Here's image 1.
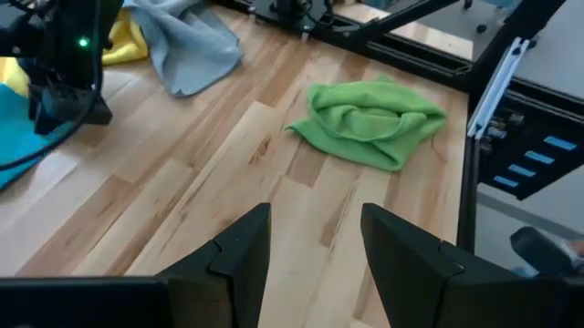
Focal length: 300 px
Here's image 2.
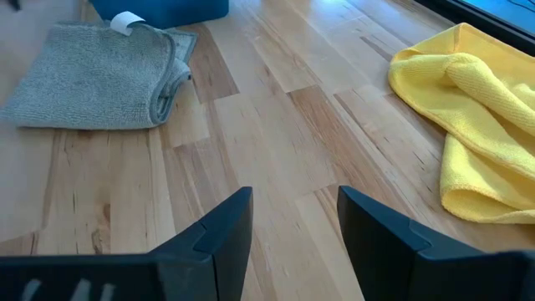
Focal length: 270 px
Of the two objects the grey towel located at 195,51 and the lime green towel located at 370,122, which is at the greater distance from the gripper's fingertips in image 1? The grey towel.
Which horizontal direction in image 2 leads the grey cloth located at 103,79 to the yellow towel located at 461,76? Right.
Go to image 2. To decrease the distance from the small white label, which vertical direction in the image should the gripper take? Up.
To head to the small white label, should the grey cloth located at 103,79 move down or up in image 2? Up.
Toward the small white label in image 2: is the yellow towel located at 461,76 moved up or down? Up.
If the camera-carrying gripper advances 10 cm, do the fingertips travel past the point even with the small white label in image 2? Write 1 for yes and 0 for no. 0
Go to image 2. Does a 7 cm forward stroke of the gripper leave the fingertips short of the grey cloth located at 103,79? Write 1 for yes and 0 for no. 1
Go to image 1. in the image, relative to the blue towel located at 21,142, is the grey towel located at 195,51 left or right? Right.
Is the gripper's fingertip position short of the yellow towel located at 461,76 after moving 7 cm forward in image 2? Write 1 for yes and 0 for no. 1
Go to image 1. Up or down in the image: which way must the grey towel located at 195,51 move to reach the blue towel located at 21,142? Down.
